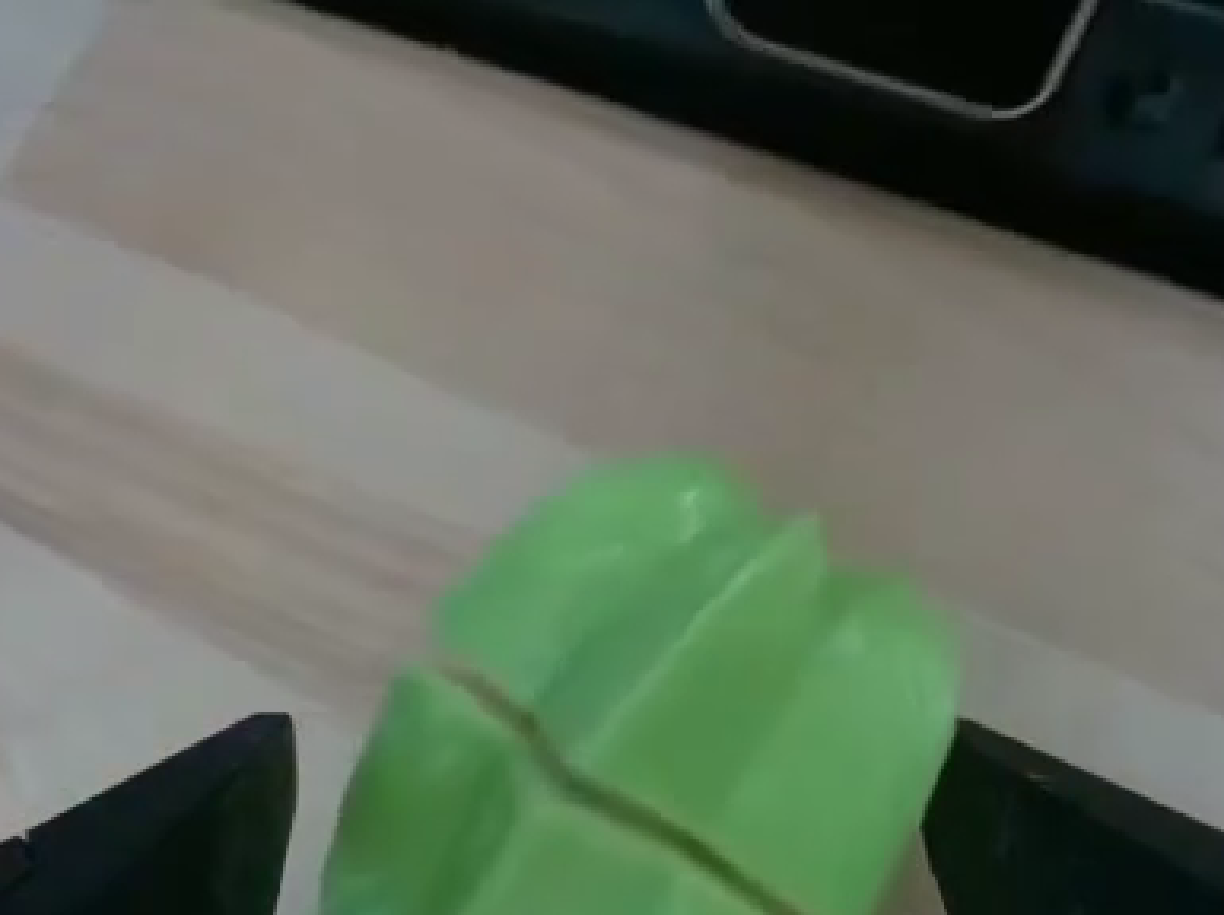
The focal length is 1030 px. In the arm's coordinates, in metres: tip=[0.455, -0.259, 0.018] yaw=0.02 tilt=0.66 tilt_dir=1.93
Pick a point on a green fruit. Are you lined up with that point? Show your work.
Green fruit: pixel (640, 792)
Where the gripper would land, going straight down: (612, 761)
Gap right in the picture: about 0.006 m
Gap up in the picture: about -0.005 m
Picture right, in the arm's axes = (cos(yaw), sin(yaw)) = (cos(0.02), sin(0.02)) = (1.000, 0.020)
Picture up, in the arm's axes = (-sin(yaw), cos(yaw)) = (-0.020, 1.000)
Move = gap right * picture right + gap up * picture up = 0.006 * (1.000, 0.020) + (-0.005) * (-0.020, 1.000) = (0.006, -0.005) m
Goal = tip + move = (0.455, -0.259) + (0.006, -0.005) = (0.461, -0.264) m
Distance to move = sqrt(0.006^2 + (-0.005)^2) = 0.008 m
Lined up (within 0.02 m)? 0.008 < 0.02, so yes
